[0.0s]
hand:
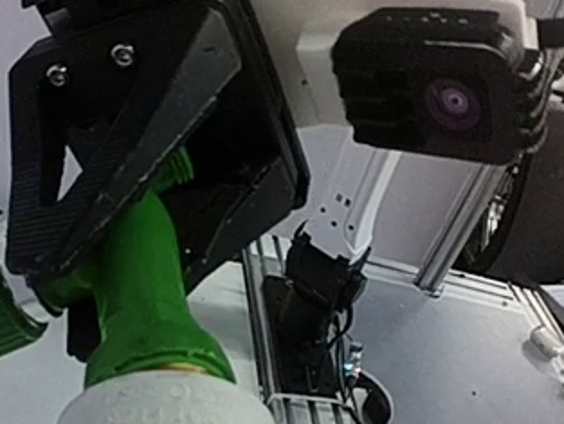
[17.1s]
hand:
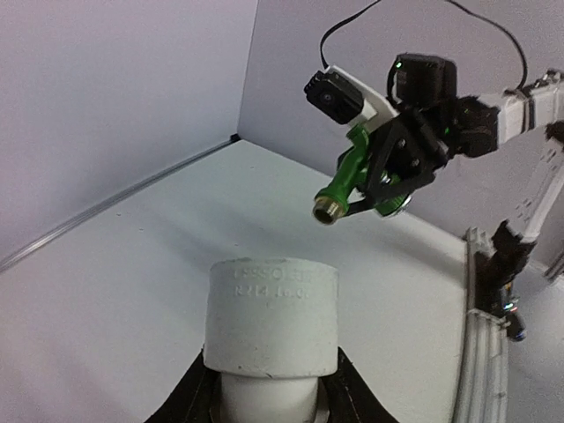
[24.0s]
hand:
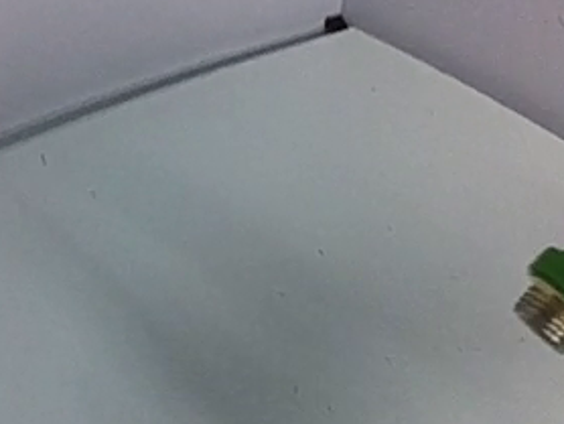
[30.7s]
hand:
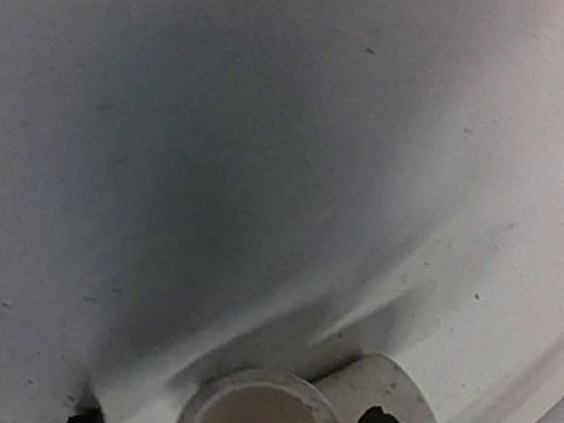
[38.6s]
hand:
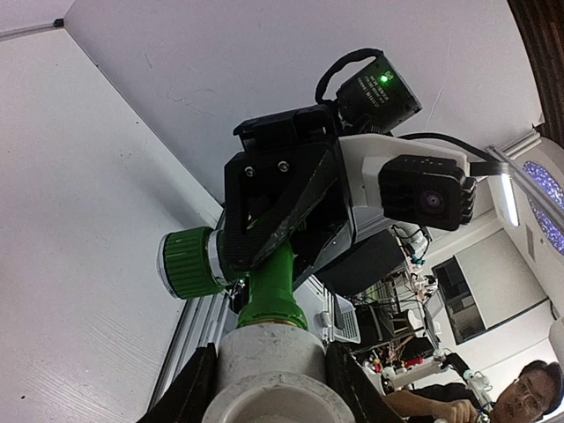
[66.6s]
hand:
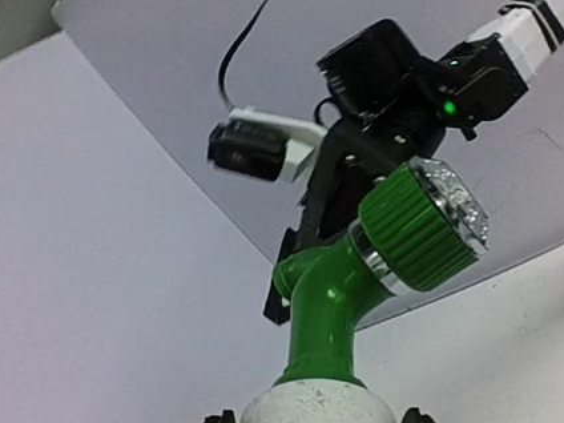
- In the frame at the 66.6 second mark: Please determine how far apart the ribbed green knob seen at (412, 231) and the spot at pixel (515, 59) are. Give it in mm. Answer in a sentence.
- My estimate is 284 mm.
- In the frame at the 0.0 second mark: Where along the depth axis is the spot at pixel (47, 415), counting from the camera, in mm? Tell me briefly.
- Roughly 522 mm.
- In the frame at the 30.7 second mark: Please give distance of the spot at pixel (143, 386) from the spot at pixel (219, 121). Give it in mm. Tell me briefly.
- Roughly 59 mm in a straight line.
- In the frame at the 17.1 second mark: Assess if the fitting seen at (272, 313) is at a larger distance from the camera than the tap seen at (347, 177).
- no
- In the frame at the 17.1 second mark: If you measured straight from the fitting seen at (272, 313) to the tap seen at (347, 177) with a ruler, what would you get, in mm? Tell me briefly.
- 191 mm or so.
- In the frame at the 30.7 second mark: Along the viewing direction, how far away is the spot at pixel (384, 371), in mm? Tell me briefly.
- About 117 mm.
